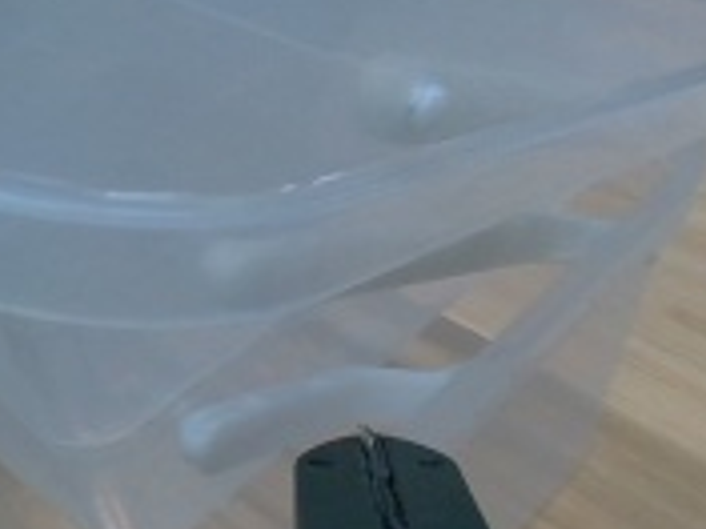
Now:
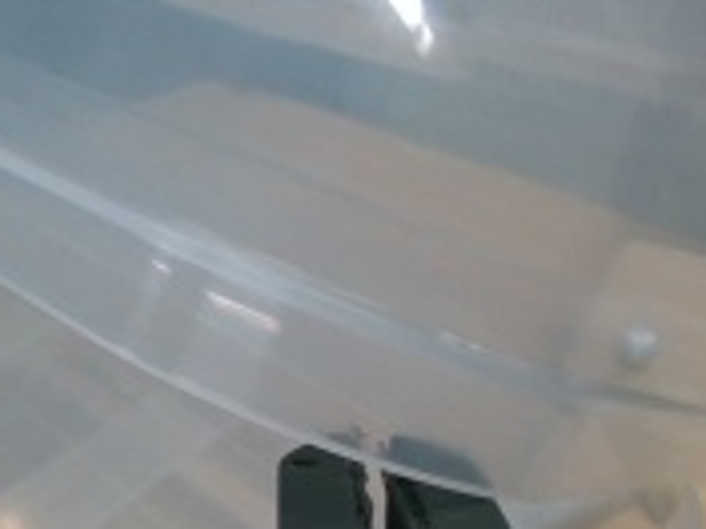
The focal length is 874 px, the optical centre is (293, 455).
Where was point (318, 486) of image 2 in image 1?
on the gripper
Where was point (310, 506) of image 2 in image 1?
on the gripper
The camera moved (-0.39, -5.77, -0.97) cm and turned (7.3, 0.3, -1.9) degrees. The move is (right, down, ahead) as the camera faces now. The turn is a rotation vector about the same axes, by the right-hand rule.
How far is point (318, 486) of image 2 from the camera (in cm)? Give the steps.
In image 1: it moves with the camera, so can't triangulate
Depth ≈ 10.0 cm
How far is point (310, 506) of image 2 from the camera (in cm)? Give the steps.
In image 1: it moves with the camera, so can't triangulate
Depth ≈ 9.5 cm
